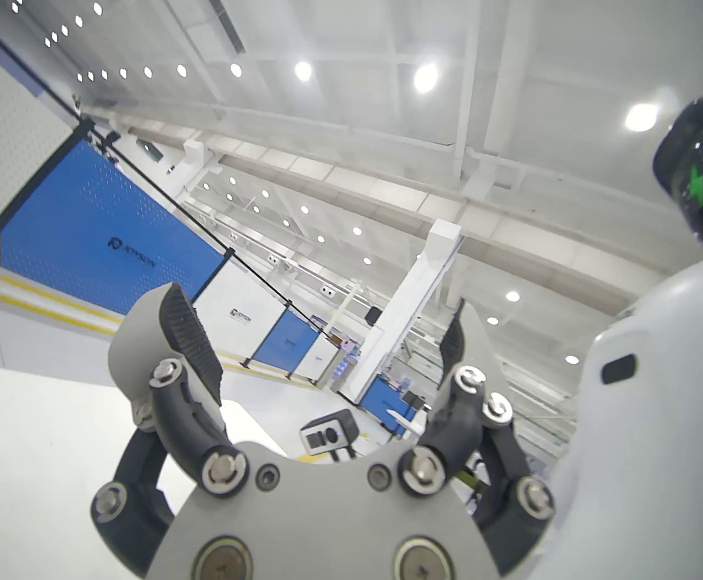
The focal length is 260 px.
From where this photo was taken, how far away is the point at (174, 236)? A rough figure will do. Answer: 219 centimeters
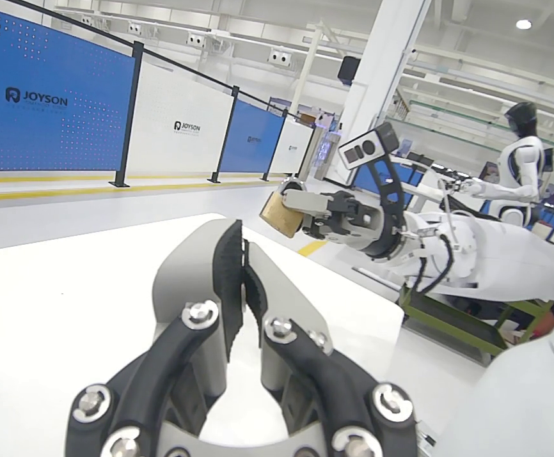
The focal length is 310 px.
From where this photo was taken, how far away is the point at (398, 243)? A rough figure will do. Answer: 40 centimeters
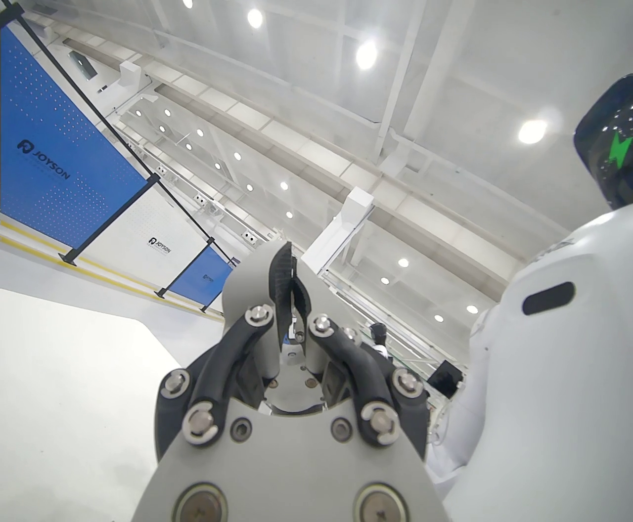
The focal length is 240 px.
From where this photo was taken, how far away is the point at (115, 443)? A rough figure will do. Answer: 32 centimeters
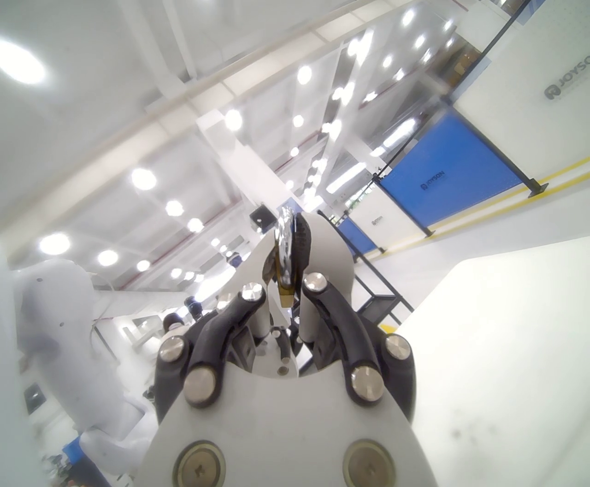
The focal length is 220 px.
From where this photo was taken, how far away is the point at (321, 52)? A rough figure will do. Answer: 307 centimeters
